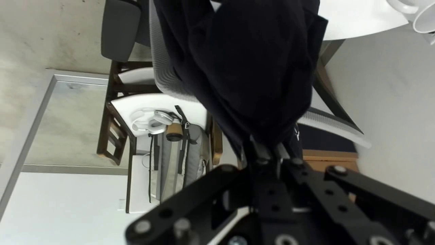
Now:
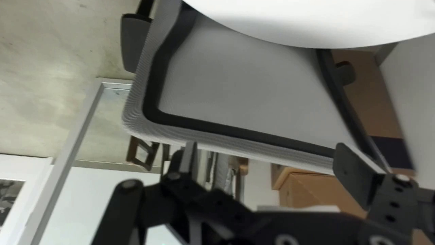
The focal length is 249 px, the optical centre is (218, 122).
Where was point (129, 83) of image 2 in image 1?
[87, 75]
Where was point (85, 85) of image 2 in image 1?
[32, 77]
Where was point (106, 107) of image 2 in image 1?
[57, 103]
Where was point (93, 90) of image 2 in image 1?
[44, 83]
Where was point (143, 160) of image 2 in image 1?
[112, 154]
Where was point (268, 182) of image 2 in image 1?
hidden
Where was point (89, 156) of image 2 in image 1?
[32, 159]
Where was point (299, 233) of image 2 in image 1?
on the gripper
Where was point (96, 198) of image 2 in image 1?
[42, 205]
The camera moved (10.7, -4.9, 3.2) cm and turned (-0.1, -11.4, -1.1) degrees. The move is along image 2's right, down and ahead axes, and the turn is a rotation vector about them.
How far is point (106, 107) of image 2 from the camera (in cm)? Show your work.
In image 1: (57, 103)
Lens distortion: small
Without the rotation = (57, 103) rotated by (0.1, 11.4, 1.1) degrees = (120, 102)
Parallax in x = 120 - 106 = 14 px
Pixels from centre = 120 - 218 = -98 px
Depth = (focal length · move right - pixels from centre · move ahead) / parallax = (249 · 10.7 - (-98) · 3.2) / 14 = (2664.3 - (-313.6)) / 14 = 2977.9 / 14 = 212.7 cm
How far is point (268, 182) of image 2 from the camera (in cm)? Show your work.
In image 1: hidden, so can't triangulate
Depth ≈ 142.6 cm
